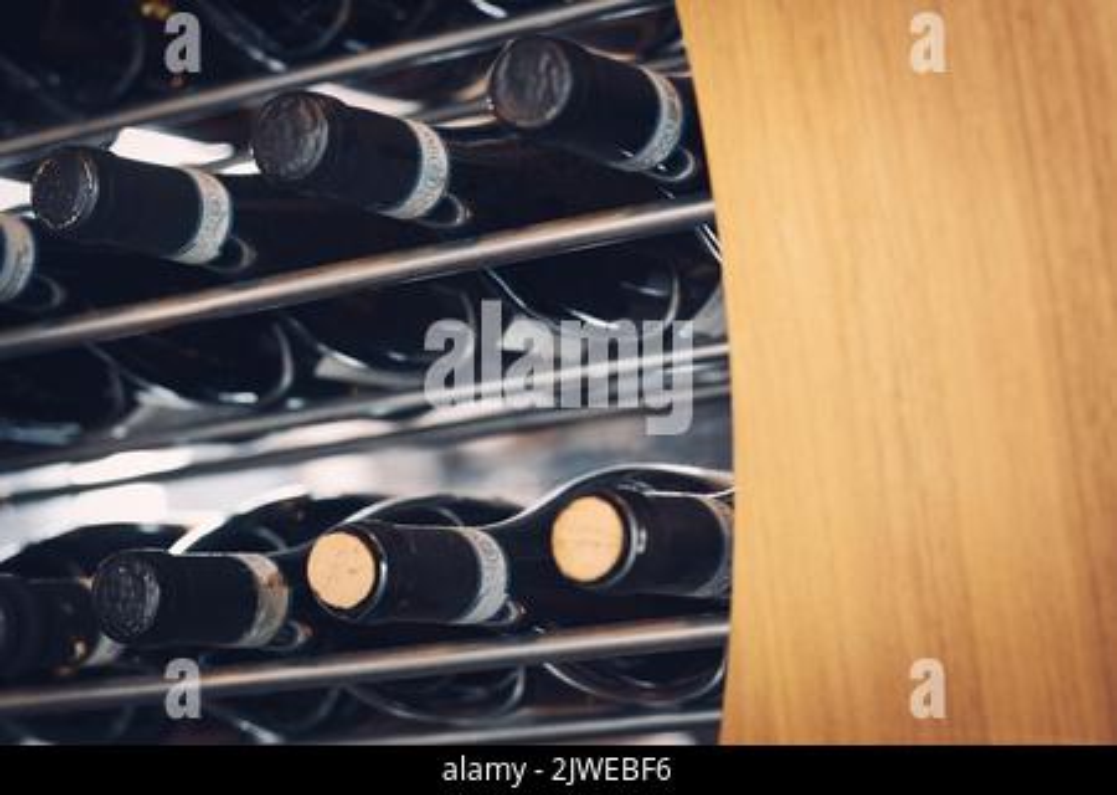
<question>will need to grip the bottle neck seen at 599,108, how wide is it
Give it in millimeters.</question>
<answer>30 millimeters</answer>
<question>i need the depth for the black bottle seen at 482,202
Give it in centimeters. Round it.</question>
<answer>95 centimeters</answer>
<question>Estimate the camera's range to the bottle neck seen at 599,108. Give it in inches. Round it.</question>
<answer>32 inches</answer>
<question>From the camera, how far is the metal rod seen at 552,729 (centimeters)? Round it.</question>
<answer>90 centimeters</answer>
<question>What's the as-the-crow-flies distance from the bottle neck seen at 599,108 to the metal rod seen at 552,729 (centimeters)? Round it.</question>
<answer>21 centimeters</answer>
